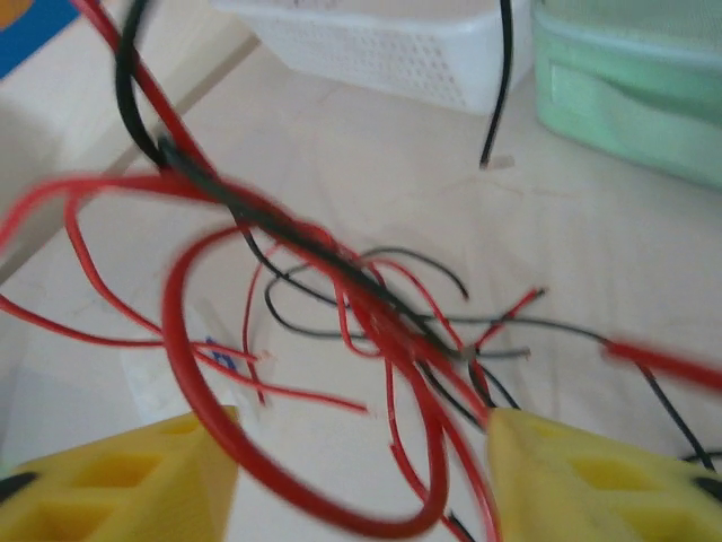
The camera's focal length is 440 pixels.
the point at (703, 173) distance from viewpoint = 23.6 cm.
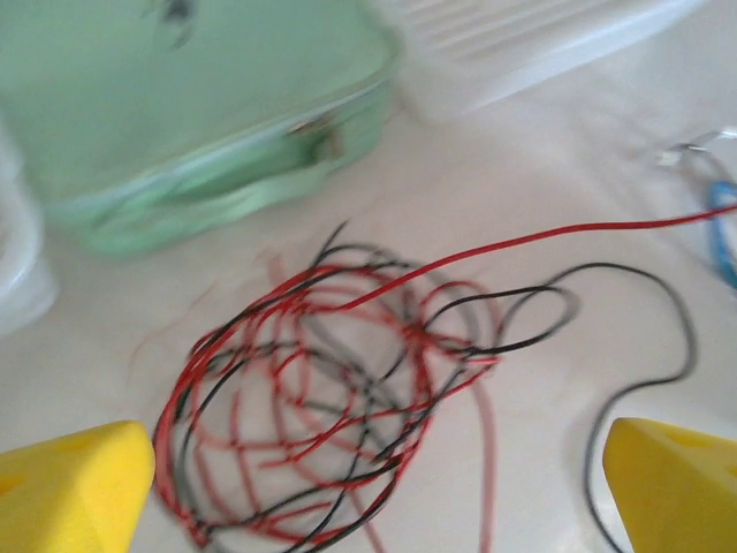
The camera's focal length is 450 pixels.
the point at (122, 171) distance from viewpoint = 24.4 cm.
